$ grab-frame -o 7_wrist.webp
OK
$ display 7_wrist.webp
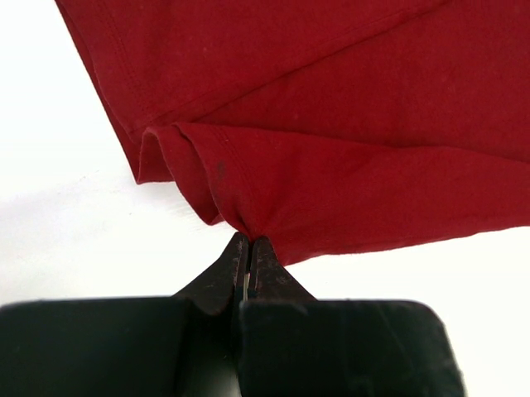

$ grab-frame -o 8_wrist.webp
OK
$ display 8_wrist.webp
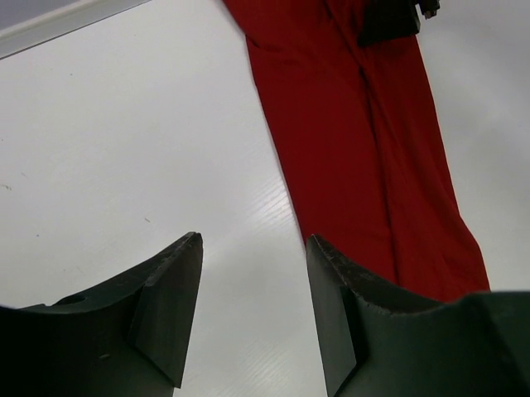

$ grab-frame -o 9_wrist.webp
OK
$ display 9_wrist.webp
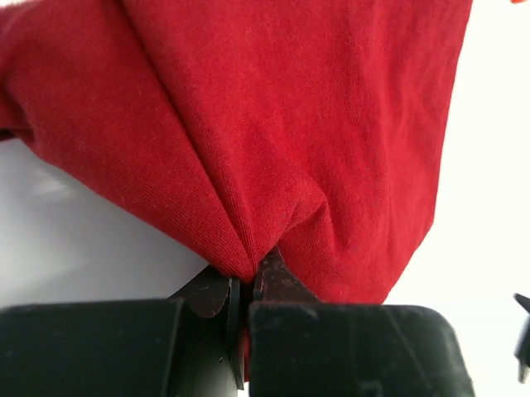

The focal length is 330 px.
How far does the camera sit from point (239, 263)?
Approx. 3.8 inches.
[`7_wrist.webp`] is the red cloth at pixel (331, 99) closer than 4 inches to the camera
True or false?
False.
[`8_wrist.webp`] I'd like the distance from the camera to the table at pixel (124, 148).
Approx. 14.2 inches.
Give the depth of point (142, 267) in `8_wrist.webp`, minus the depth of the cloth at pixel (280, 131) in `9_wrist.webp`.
-1.8 inches.
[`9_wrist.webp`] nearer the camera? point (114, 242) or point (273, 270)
Point (273, 270).
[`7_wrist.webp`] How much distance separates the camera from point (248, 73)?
Approx. 8.4 inches.
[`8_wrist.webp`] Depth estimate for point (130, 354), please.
Approx. 2.9 inches.
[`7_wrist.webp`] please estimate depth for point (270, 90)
Approx. 8.8 inches.
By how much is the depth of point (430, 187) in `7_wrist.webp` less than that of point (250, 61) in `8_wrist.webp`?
7.7 inches.
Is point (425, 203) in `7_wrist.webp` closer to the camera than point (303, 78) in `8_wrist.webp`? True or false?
True.
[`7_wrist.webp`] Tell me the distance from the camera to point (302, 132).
Approx. 9.0 inches.
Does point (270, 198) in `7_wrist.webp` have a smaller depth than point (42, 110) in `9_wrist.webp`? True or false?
False.
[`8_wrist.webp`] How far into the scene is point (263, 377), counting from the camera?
Approx. 13.2 inches.
